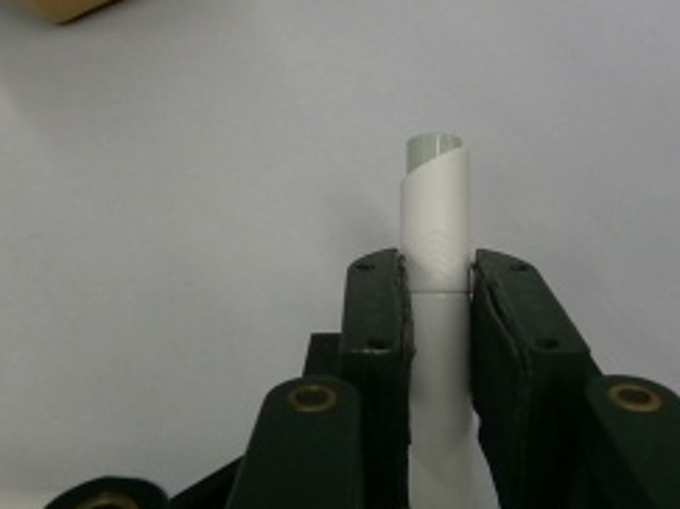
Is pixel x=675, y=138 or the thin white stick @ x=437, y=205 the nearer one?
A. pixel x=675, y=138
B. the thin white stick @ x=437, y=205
B. the thin white stick @ x=437, y=205
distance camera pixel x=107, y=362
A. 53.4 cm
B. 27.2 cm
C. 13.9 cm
C. 13.9 cm
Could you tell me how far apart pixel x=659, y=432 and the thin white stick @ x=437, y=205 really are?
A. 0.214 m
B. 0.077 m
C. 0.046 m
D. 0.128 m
C. 0.046 m
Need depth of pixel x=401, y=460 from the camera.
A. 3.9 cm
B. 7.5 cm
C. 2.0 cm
B. 7.5 cm
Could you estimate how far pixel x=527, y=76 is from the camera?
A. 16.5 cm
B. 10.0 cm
A. 16.5 cm
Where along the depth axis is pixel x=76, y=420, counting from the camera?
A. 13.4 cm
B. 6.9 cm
A. 13.4 cm
